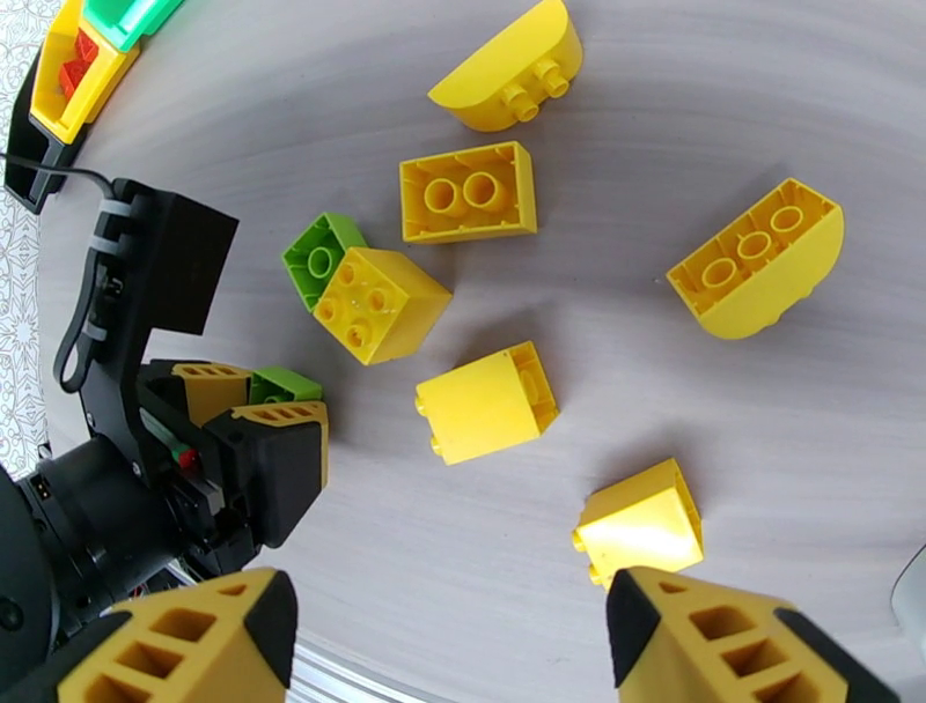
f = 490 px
For the tool tip to get to the yellow lego at (766, 261), move it 9.3 centimetres to the right, 5.3 centimetres up and 6.9 centimetres forward.
Compared with the fingertips, the yellow block at (381, 303) sits off to the side by 3.0 centimetres to the left.
To point straight at the yellow block at (381, 303), the robot's hand shifts in its camera picture up.
Depth-wise, along the approach, the yellow block at (381, 303) lies in front of the fingers by 10.4 centimetres.
